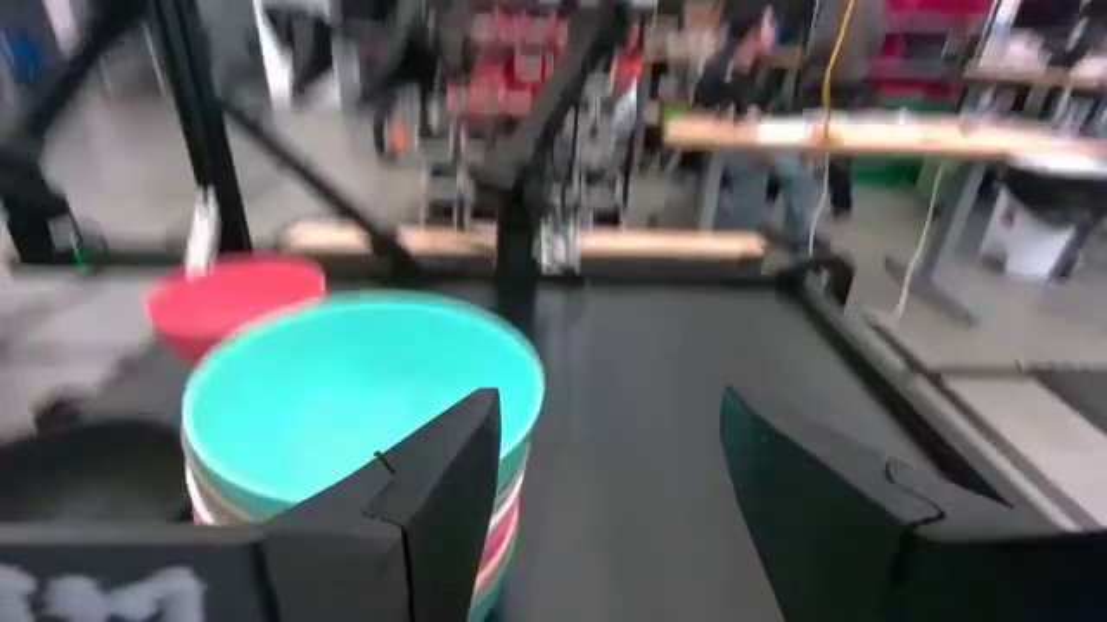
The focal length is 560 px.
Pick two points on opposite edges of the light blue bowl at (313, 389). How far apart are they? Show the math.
Physical size ≈ 13.9 cm
Edges: (182, 423), (542, 376)
Size in pixels = √((542 − 182)² + (423 − 376)²) = 363 px
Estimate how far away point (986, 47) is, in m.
3.334
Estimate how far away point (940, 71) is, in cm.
366.1
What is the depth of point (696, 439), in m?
0.464
